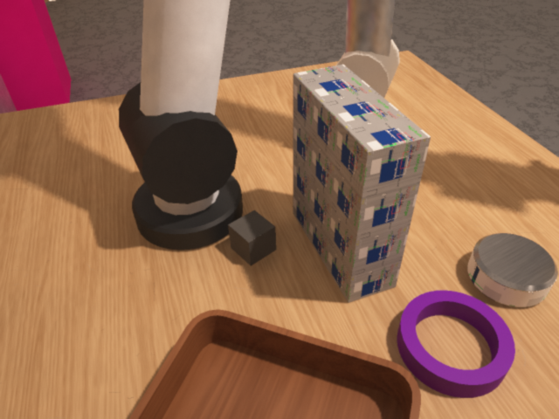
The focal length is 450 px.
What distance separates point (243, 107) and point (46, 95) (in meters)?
2.005

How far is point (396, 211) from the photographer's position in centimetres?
42.2

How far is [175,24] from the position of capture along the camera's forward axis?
1.374ft

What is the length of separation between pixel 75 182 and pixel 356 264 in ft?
1.460

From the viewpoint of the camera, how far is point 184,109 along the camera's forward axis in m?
0.468

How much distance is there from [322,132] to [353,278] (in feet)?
0.497

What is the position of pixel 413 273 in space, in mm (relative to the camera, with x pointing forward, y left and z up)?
(521, -155, -74)

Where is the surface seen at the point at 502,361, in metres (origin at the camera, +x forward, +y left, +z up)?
(0.409, -0.202, -0.138)

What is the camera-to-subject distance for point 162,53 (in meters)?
0.435

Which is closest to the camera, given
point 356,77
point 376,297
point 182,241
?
point 356,77

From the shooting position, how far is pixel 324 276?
520 millimetres

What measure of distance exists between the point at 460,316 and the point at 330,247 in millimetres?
152

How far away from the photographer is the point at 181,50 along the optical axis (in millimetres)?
431

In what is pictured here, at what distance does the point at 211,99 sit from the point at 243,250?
17.4 centimetres

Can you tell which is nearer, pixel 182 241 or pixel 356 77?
pixel 356 77

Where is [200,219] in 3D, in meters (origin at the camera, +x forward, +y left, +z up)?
(0.546, 0.096, -0.012)

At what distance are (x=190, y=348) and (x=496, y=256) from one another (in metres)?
0.336

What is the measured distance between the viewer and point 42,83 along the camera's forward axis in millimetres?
2354

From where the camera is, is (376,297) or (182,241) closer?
(376,297)

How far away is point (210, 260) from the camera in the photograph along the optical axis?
54.2 cm

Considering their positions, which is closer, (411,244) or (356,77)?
(356,77)

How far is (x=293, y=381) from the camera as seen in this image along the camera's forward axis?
16.55 inches

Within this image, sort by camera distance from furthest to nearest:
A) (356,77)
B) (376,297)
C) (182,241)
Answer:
(182,241) → (376,297) → (356,77)
